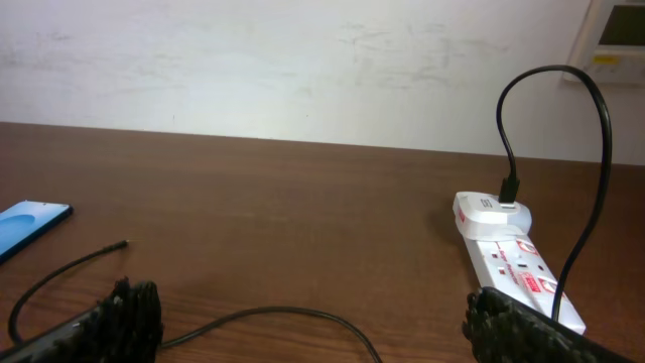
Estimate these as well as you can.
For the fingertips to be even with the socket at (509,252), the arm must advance 19.9 cm.
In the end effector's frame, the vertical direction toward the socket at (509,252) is down.
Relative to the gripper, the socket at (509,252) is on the right.
